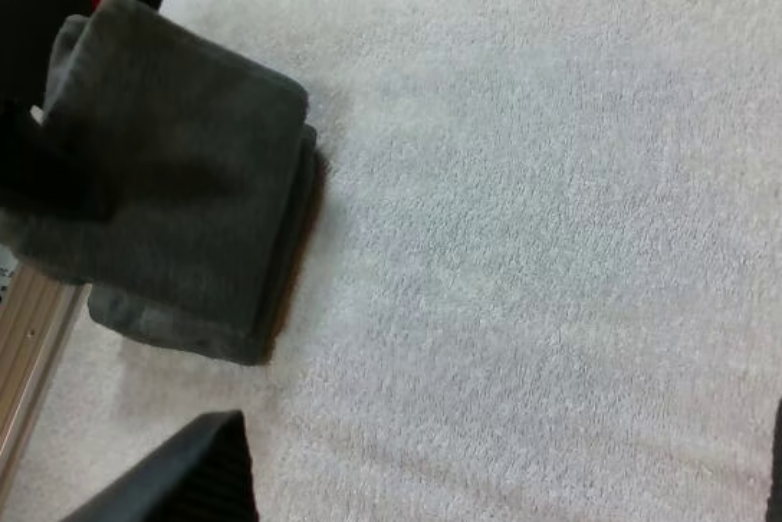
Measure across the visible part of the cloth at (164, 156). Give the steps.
Real span ≈ 14.4 cm
Edge pixels: (120, 287), (203, 41)
Span in pixels = √((203 - 120)² + (287 - 41)²) = 260 px
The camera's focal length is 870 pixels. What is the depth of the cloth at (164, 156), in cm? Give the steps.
Depth = focal length × real span / span in pixels = 870 × 14.4 / 260 = 48.2 cm
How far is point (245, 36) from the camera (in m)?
0.679
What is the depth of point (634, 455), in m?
0.408
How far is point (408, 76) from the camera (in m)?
0.573
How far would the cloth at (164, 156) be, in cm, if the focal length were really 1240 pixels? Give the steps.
Depth = focal length × real span / span in pixels = 1240 × 14.4 / 260 = 68.7 cm
